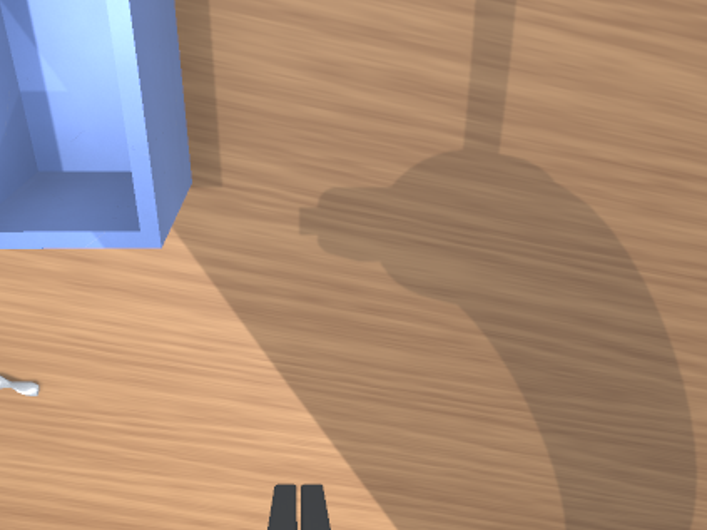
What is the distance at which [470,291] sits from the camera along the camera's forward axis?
309 millimetres

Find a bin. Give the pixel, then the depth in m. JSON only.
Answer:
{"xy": [34, 59], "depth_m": 0.233}

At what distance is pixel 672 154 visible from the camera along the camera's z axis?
0.28 meters

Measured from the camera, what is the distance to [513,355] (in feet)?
1.09

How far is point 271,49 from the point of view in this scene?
243 mm

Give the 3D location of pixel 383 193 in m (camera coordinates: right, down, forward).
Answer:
(0.014, -0.034, 0.279)

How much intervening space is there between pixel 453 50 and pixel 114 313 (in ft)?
0.69

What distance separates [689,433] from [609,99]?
22.1 cm

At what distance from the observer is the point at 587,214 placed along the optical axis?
293 millimetres

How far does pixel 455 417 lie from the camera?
0.35 meters

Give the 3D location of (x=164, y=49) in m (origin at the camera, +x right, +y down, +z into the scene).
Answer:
(-0.071, -0.081, 0.214)

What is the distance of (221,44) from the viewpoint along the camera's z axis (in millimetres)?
240

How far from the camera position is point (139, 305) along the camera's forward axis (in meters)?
0.30
